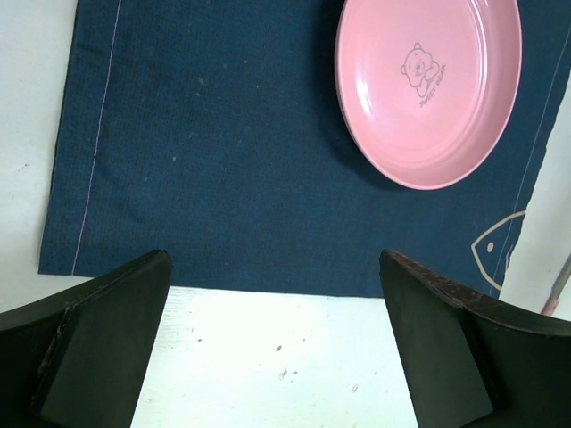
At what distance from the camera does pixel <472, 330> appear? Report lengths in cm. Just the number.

7.7

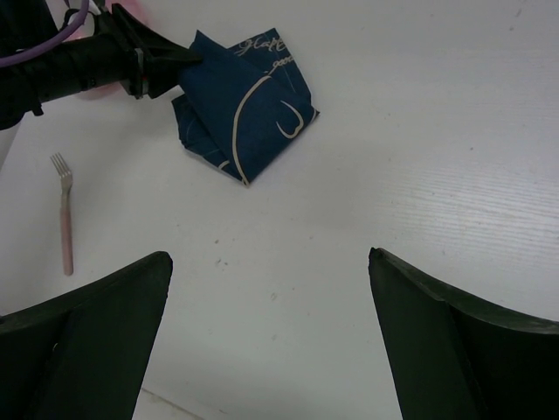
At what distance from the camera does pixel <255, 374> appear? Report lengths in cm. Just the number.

39.6

